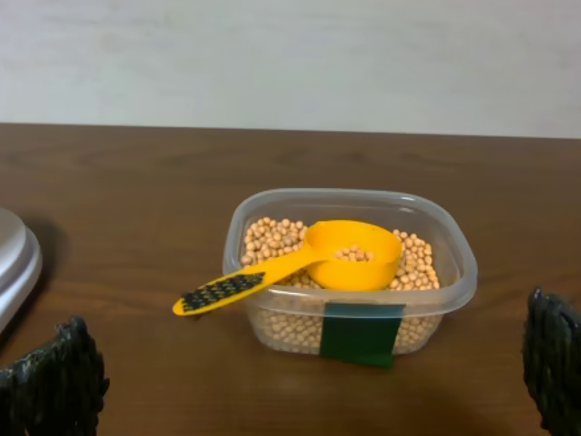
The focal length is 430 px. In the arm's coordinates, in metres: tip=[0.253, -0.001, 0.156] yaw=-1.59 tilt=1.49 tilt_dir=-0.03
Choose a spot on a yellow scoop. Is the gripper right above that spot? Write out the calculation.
Yellow scoop: at (336, 273)
Spot straight below the gripper: below the picture
Gap right in the picture: about 0.029 m
Gap up in the picture: about 0.141 m
Picture right, in the arm's axes = (cos(yaw), sin(yaw)) = (cos(-1.59), sin(-1.59)) = (-0.019, -1.000)
Picture up, in the arm's axes = (-sin(yaw), cos(yaw)) = (1.000, -0.019)
Move = gap right * picture right + gap up * picture up = 0.029 * (-0.019, -1.000) + 0.141 * (1.000, -0.019) = (0.140, -0.032) m
Goal = tip + move = (0.253, -0.001) + (0.140, -0.032) = (0.393, -0.033) m
Distance to move = sqrt(0.140^2 + (-0.032)^2) = 0.144 m
Lined up (within 0.02 m)? 0.144 >= 0.02, so no
